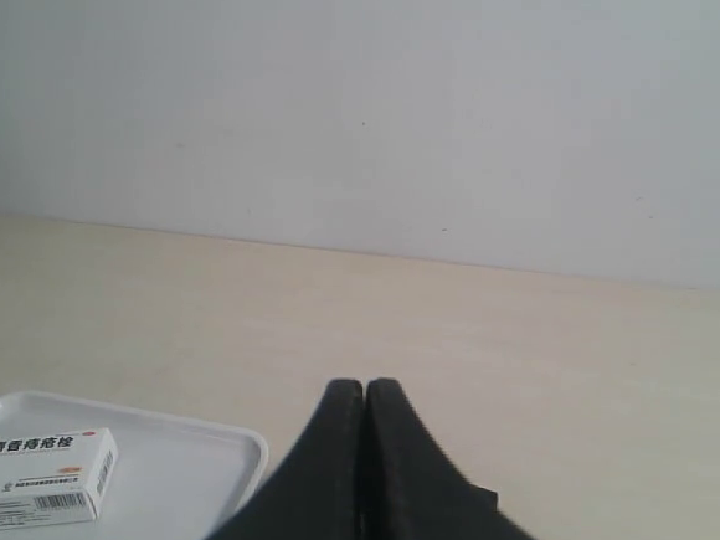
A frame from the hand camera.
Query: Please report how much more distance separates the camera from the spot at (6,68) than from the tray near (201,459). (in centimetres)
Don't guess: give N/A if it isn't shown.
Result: 23.9cm
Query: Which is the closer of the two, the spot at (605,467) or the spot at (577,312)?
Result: The spot at (605,467)
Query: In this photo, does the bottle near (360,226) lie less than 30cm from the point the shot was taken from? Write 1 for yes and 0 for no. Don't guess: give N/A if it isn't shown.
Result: N/A
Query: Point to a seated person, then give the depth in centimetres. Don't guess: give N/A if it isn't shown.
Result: N/A
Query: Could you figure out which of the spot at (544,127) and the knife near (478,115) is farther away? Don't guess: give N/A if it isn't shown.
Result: N/A
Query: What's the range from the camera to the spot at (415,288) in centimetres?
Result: 67.1cm
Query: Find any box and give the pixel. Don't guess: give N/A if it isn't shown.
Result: (40,478)
